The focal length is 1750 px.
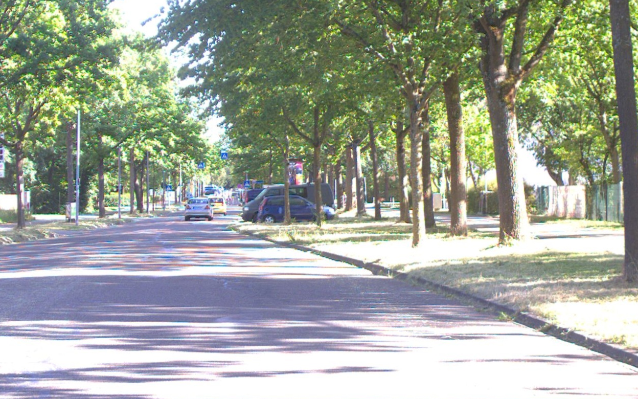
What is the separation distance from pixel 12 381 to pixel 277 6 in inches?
1043

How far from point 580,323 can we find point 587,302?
2.43 meters

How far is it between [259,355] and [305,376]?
1.82 m

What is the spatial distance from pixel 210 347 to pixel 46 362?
6.88 feet

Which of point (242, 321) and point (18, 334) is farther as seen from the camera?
point (242, 321)

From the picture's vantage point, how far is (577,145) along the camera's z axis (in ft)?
236

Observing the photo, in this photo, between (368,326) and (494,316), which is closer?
(368,326)

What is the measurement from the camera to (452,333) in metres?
18.8

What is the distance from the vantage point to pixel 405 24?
156ft

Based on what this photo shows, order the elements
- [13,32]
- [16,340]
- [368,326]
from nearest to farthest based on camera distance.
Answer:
[16,340] → [368,326] → [13,32]

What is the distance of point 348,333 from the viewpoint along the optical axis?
61.6ft

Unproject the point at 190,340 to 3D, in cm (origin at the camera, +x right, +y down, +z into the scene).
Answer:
(-130, 143, 1781)

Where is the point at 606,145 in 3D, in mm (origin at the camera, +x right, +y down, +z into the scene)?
(11708, -2207, 71749)

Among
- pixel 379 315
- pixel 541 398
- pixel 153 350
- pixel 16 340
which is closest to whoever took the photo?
pixel 541 398

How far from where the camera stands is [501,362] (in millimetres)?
15515

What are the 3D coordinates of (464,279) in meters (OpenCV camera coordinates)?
(2.34, 1.27, 28.31)

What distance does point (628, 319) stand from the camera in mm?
19212

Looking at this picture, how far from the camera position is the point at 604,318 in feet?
63.5

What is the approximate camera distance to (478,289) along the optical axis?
85.7ft

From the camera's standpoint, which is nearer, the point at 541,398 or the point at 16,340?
the point at 541,398

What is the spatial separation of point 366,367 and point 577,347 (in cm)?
302

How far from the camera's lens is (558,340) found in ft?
59.7

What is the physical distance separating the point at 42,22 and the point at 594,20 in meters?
35.6
